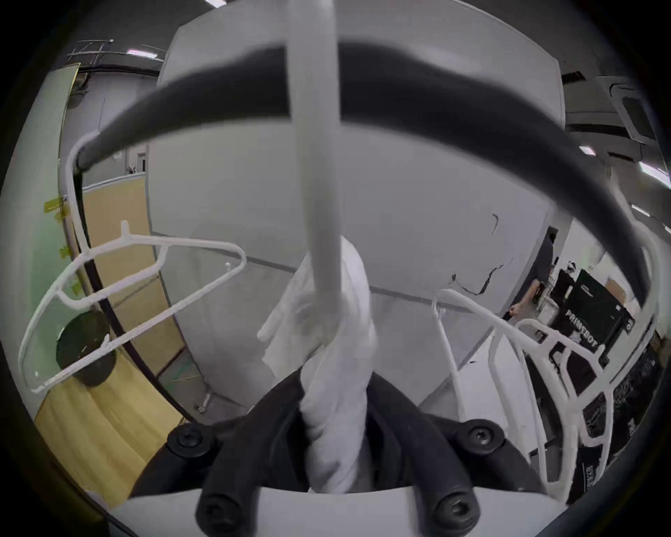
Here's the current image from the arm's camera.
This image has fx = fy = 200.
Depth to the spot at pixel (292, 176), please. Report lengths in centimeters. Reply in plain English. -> Seen from the camera, the spot at pixel (292, 176) lies at a depth of 37.1 cm.
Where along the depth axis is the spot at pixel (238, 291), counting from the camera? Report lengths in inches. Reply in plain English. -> The estimated depth of the spot at pixel (238, 291) from the camera is 21.0 in.
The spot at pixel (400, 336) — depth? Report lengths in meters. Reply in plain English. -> In this image, the depth of the spot at pixel (400, 336) is roughly 0.505 m.
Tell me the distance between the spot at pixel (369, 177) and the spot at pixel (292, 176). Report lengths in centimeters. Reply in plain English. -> As the crow flies, the spot at pixel (369, 177) to the spot at pixel (292, 176) is 15.5 cm.
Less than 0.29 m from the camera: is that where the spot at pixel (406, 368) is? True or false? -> false
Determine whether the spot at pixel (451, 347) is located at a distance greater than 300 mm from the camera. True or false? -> true
